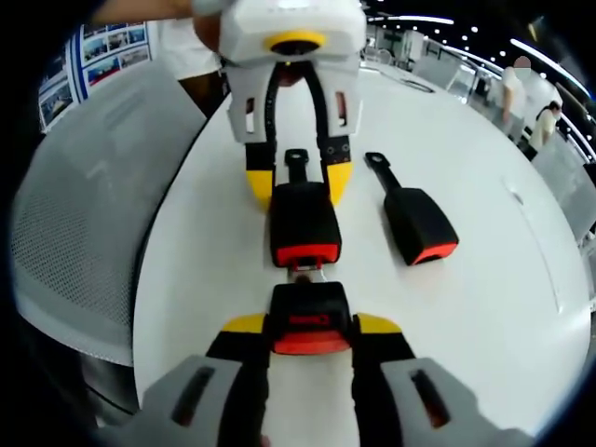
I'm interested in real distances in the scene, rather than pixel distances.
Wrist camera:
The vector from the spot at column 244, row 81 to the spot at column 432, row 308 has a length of 22.2 centimeters.
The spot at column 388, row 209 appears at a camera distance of 17.0 centimeters.
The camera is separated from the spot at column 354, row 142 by 25.6 centimeters.
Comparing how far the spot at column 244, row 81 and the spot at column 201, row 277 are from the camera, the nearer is the spot at column 244, row 81.
